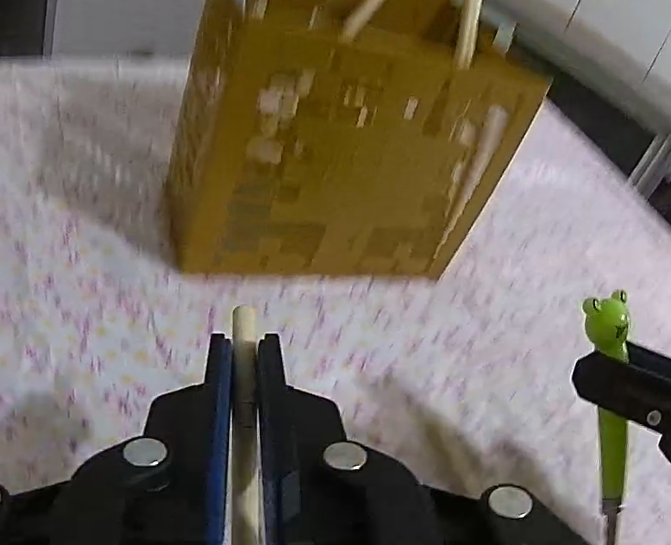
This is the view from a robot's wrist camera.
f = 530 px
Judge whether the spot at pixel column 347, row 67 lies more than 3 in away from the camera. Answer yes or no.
yes
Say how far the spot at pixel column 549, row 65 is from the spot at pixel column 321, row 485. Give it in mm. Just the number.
1404
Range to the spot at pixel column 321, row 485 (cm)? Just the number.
7.7
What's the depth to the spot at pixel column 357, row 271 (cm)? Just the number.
27.8
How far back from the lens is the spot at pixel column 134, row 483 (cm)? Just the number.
7.1
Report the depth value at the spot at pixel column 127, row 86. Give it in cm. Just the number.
32.6
